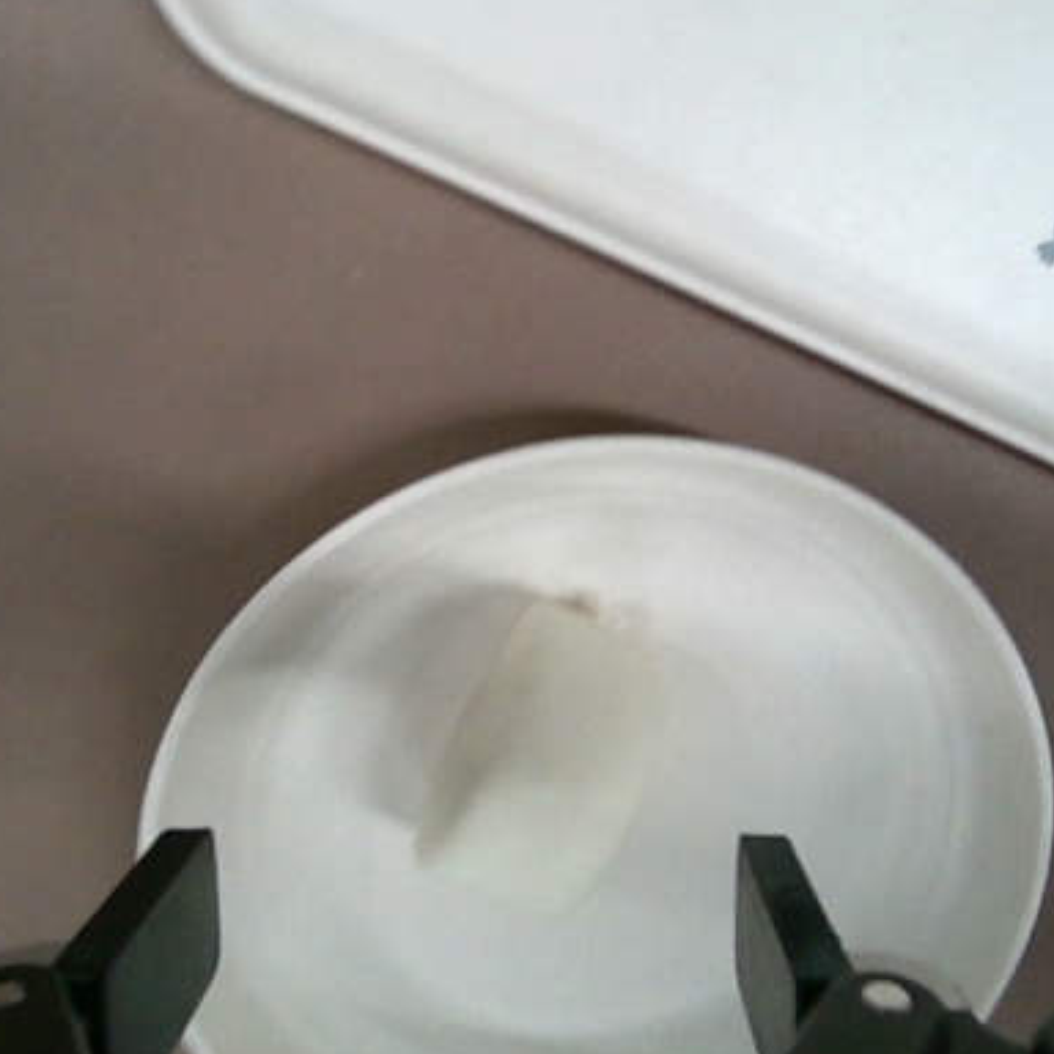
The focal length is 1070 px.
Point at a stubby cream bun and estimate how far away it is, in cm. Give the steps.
Location: (539, 753)
Edge pixels: (485, 890), (618, 623)
Span in pixels = √((618 − 485)² + (890 − 623)²) = 298 px
Physical span ≈ 6.1 cm
Depth = focal length × physical span ÷ span in pixels = 1070 × 6.1 ÷ 298 = 21.9 cm
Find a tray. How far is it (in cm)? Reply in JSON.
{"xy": [805, 83], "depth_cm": 20.6}
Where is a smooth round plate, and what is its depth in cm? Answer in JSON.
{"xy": [865, 662], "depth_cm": 23.8}
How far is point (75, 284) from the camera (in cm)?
20.8
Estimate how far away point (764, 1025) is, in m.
0.133
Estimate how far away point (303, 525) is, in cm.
22.7
